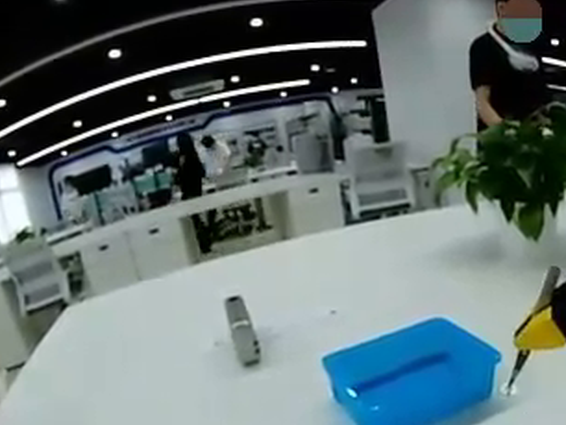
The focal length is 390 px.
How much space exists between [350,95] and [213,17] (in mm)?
2515

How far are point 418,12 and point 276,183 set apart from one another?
1971 millimetres

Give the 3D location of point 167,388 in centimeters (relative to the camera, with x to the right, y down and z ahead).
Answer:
(-17.4, 24.2, 50.6)

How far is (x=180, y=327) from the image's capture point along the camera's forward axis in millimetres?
714

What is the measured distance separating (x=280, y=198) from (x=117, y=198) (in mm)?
3154

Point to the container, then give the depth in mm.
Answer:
(411, 377), 415 mm

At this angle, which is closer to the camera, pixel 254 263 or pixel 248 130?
pixel 254 263

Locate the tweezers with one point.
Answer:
(518, 364)

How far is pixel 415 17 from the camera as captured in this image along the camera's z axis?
3064 mm

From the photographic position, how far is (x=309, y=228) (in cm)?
290.8

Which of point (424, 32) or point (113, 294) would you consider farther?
point (424, 32)

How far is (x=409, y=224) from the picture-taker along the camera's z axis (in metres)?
1.138

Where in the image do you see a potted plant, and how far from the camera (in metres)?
[524,170], 0.604 metres

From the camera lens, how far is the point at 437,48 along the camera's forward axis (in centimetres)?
286.5

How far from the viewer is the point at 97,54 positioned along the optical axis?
390.3cm

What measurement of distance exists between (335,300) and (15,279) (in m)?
2.710

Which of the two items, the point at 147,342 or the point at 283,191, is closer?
the point at 147,342

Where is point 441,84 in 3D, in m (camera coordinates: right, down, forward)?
(1.235, -1.135, 2.960)

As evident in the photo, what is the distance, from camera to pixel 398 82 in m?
3.634

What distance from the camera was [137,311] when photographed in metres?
0.869
